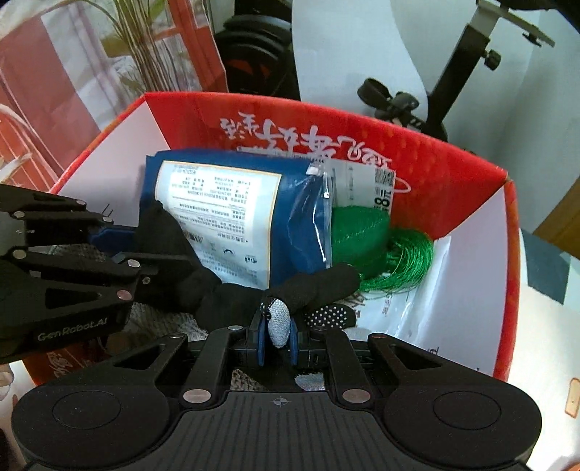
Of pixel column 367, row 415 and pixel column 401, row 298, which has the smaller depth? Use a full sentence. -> Between pixel column 367, row 415 and pixel column 401, row 298, the one that comes first in depth is pixel column 367, row 415.
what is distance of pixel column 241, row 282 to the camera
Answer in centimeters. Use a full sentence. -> From the lens, pixel column 241, row 282 is about 18.0 centimetres away.
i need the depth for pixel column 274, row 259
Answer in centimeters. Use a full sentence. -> The distance between the lens and pixel column 274, row 259 is 16.4 centimetres.
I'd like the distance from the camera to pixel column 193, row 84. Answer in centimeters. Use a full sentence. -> The depth of pixel column 193, row 84 is 56.3 centimetres.
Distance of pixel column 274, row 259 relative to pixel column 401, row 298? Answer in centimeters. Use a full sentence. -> Between pixel column 401, row 298 and pixel column 274, row 259, the distance is 9.6 centimetres.
